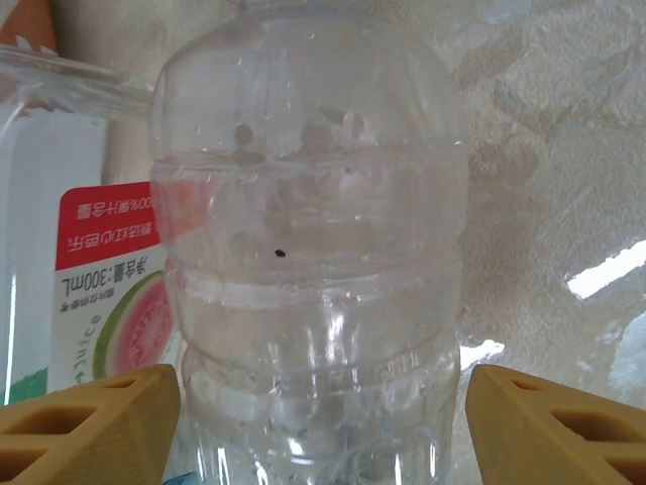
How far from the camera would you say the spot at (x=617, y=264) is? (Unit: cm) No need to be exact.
10 cm
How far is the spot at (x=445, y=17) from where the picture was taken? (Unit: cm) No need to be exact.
10 cm
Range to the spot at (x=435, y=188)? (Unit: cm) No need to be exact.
11 cm
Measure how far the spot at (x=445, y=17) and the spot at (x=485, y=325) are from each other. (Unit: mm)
84 mm
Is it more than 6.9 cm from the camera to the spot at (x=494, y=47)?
Yep
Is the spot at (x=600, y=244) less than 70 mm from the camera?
Nope
